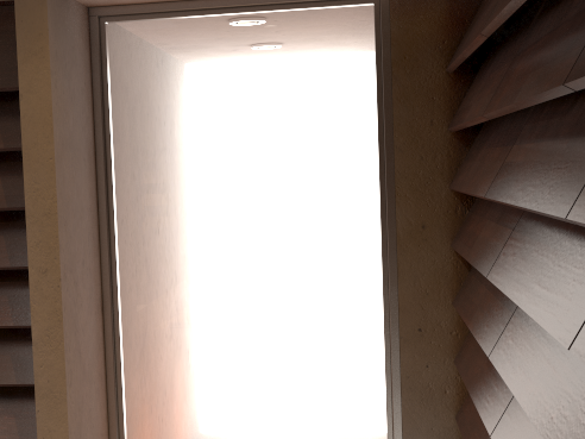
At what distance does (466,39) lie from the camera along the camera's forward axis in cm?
312

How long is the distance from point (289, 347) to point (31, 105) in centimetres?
121

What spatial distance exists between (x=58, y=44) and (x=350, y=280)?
1.24 metres

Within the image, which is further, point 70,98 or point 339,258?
point 339,258

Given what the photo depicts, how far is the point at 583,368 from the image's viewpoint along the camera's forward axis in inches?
71.1

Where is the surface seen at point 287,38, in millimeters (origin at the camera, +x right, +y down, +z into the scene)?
(-20, -604, 3556)

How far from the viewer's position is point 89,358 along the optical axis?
11.2 ft

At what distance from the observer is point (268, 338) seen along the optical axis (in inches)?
142

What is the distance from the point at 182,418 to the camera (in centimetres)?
365

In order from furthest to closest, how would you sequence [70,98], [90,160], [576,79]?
1. [90,160]
2. [70,98]
3. [576,79]

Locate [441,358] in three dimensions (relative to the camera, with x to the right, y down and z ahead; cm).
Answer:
(49, 46, 355)

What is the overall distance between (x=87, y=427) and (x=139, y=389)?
34 centimetres

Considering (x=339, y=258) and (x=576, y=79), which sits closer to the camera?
(x=576, y=79)

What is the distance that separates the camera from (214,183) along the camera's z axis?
11.8 ft

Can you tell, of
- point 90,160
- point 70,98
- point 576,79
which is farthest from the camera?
point 90,160

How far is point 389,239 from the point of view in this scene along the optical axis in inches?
139

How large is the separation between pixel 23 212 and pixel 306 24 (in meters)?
1.13

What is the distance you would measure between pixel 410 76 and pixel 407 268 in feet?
2.06

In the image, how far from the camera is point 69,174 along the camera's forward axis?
324 centimetres

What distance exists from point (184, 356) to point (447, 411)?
899 millimetres

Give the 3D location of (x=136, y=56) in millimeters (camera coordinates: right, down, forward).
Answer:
(-535, -559, 3590)

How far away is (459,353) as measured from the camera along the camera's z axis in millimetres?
3500
